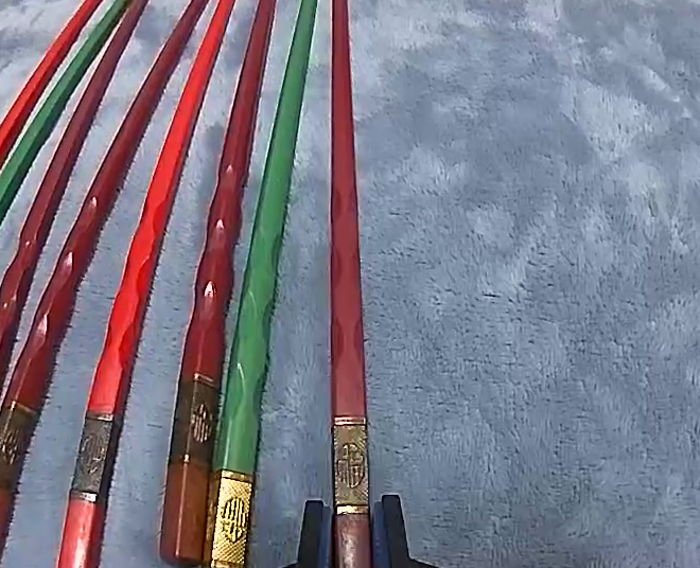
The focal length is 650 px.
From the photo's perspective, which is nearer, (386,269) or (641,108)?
(386,269)

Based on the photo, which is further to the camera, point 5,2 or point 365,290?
point 5,2

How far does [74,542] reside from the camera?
4.69 inches

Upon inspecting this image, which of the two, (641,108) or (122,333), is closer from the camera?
(122,333)

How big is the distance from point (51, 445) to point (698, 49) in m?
0.224

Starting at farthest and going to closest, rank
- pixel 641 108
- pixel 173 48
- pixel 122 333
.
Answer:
1. pixel 173 48
2. pixel 641 108
3. pixel 122 333

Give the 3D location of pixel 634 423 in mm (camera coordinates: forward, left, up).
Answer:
(126, -60, -28)

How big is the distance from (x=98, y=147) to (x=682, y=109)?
17.4 centimetres

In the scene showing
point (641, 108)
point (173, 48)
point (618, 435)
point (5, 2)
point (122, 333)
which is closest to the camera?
point (618, 435)

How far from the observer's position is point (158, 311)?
15.2cm

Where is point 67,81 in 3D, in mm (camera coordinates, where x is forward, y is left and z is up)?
(202, 95, 71)

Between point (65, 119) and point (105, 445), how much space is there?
4.61 inches

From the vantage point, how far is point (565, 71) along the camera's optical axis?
0.608ft

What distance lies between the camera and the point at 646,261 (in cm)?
14.7

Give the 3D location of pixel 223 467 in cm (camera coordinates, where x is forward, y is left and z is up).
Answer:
(12.7, 2.6, -3.7)

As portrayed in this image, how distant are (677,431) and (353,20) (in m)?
0.159

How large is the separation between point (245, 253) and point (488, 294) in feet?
0.193

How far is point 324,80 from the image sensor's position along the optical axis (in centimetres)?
19.1

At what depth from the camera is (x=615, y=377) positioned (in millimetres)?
132

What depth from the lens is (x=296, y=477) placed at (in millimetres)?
128

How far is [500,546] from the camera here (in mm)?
116

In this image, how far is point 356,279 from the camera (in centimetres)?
15.1

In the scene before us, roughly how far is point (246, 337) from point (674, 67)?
0.512ft
